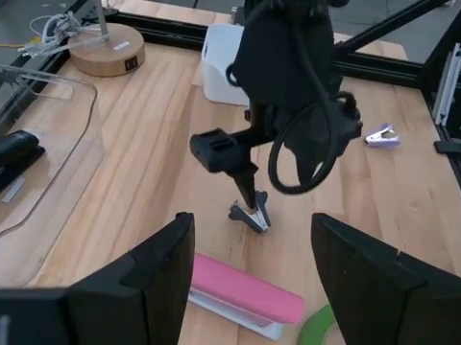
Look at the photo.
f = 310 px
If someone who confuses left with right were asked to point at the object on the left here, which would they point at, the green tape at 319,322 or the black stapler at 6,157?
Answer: the green tape
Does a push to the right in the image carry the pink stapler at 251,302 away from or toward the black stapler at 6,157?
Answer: away from
